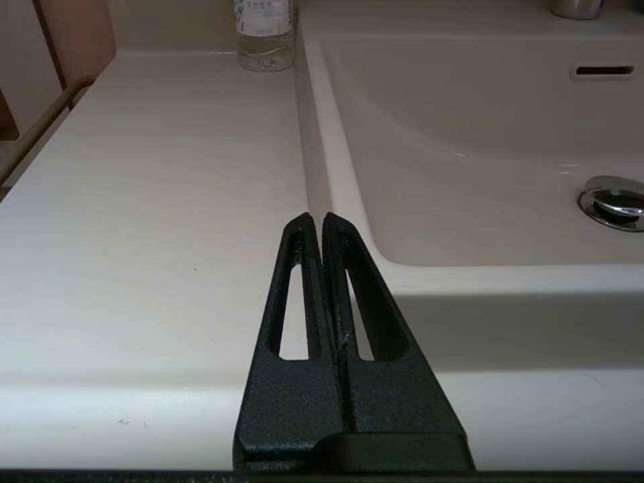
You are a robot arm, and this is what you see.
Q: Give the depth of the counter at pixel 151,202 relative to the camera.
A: 0.306 m
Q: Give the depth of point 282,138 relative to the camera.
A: 0.390 m
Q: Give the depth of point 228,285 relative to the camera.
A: 0.253 m
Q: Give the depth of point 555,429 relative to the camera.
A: 0.202 m
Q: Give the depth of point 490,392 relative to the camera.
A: 0.210 m
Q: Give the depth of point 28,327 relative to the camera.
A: 0.215 m
